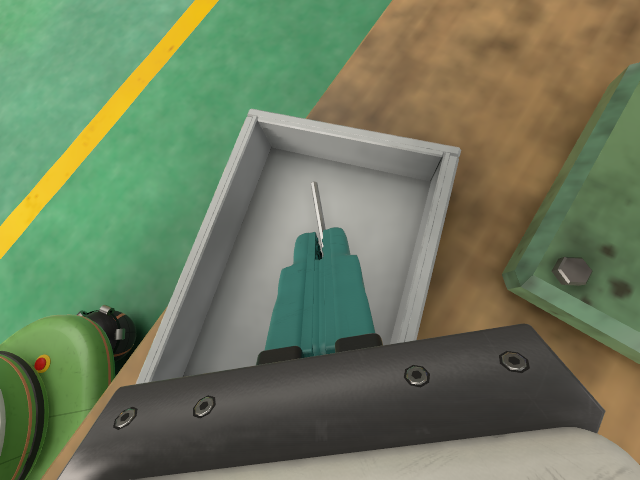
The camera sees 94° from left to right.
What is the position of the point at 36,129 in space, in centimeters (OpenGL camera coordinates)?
(-134.9, 52.6, -141.0)

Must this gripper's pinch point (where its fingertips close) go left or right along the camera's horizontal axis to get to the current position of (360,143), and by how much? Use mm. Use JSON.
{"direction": "right", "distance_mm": 23}

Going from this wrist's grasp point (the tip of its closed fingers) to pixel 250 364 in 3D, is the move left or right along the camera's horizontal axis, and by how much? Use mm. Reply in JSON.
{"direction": "left", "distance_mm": 48}

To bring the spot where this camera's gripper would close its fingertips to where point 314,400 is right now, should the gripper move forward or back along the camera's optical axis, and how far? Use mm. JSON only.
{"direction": "back", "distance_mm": 97}

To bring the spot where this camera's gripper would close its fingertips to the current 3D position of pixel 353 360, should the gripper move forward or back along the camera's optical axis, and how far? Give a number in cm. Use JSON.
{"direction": "back", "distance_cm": 9.1}

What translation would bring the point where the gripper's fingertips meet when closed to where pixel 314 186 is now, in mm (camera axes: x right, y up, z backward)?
(-6, 38, -17)

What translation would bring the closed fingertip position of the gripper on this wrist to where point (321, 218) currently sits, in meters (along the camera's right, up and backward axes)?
(-0.002, 0.019, -0.011)

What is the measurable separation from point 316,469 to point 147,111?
1.632m

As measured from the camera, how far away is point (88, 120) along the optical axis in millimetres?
1377

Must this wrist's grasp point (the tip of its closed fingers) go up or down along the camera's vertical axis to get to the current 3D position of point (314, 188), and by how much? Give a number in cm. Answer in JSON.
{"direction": "up", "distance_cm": 3.7}

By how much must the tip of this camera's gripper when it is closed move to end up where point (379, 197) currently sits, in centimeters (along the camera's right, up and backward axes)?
(3.9, 3.7, -5.5)

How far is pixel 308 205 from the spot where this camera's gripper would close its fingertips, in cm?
7.0

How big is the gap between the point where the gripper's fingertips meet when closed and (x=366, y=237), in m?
0.058

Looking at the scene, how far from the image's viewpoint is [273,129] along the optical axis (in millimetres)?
204

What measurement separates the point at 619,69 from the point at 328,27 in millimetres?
1383

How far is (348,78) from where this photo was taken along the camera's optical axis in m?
0.245

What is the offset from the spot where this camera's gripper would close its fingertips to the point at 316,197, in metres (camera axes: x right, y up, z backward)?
(-0.005, 0.031, -0.015)

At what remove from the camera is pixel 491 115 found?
219 mm

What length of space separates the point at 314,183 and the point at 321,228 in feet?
0.090

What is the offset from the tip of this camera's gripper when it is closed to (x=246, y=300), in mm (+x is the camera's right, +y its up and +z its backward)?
(-53, -34, -50)
